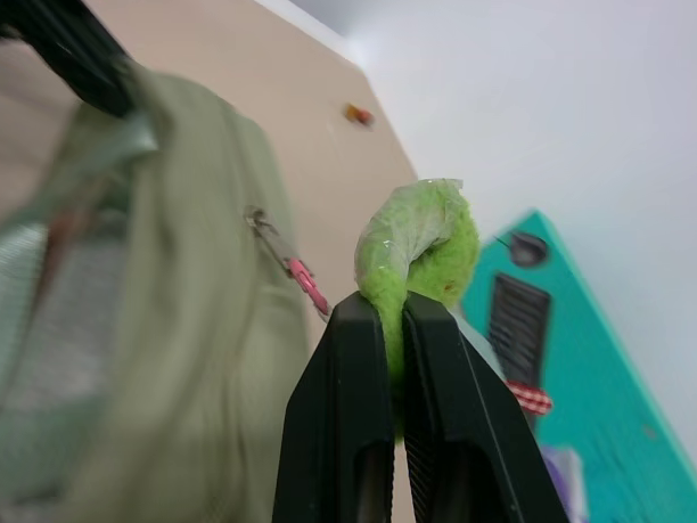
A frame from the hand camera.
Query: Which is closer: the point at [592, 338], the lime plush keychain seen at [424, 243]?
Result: The lime plush keychain seen at [424, 243]
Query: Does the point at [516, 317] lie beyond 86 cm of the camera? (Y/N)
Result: N
